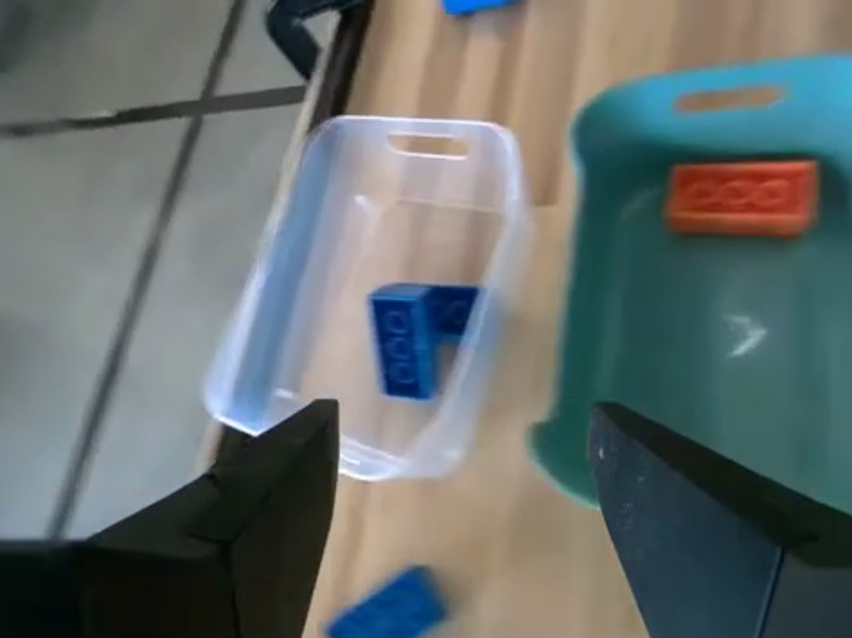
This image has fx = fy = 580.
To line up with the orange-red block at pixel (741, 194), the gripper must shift right.
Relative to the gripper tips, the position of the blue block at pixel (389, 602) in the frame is lower.
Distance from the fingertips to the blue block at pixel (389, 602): 24.2 cm.
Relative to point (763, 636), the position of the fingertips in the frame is higher.
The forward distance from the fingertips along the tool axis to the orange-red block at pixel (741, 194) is 20.9 cm.
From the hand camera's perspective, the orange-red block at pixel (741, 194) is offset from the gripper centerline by 1.8 cm up.
